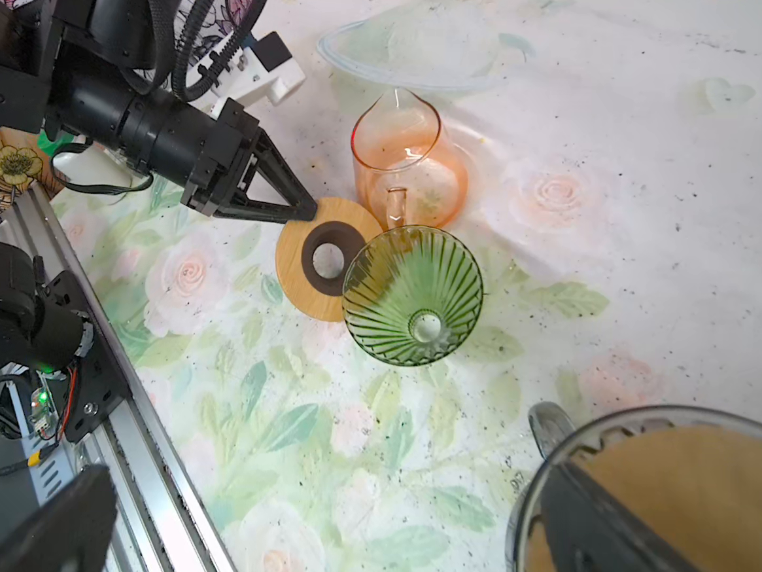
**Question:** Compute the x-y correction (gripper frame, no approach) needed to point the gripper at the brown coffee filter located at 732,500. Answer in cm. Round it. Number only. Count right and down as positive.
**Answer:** [12, 4]

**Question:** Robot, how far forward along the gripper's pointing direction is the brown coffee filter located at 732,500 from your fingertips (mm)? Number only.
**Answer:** 22

